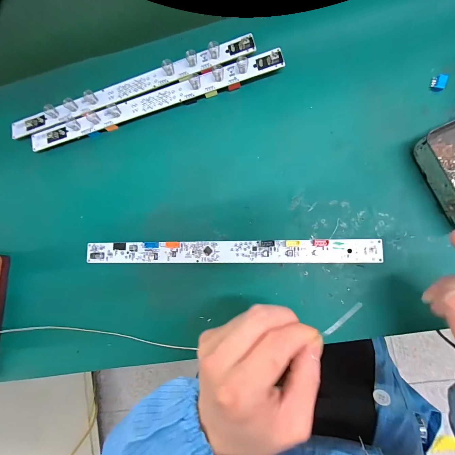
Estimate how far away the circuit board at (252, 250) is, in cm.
24.2
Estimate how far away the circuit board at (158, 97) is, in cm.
25.9
